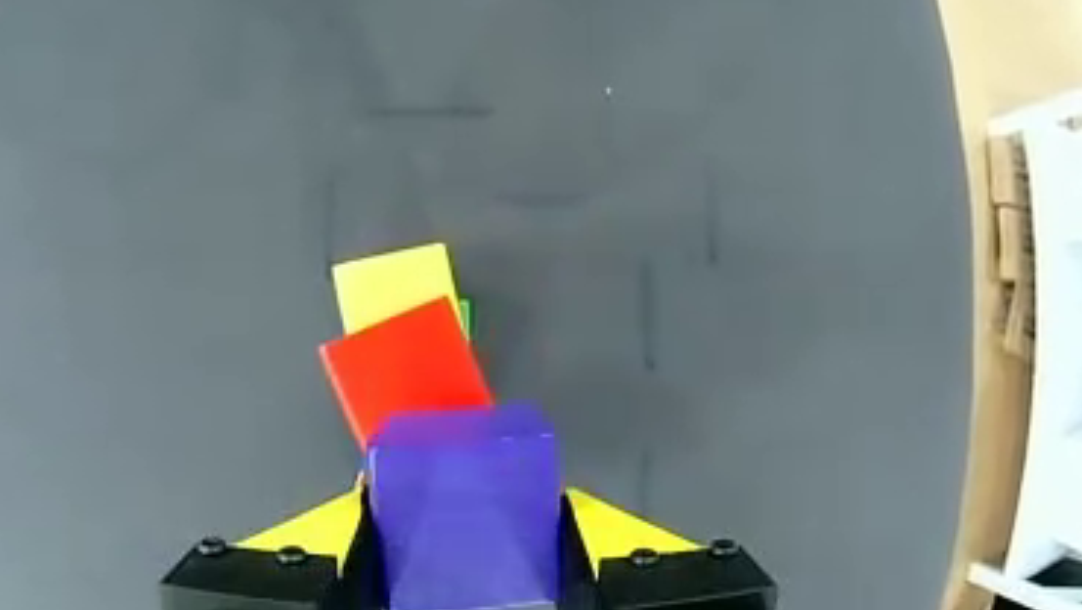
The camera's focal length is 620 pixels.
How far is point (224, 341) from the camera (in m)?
0.237
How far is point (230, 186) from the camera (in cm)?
24.1
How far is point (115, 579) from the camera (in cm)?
22.4
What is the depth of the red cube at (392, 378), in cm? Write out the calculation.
Actual size ≈ 3.0 cm
Edges: (339, 399), (471, 348)
Apparent size = sqrt((471 - 339)^2 + (399 - 348)^2) = 142 px
Distance = focal length * actual size / apparent size = 620 * 3.0 / 142 = 13.1 cm
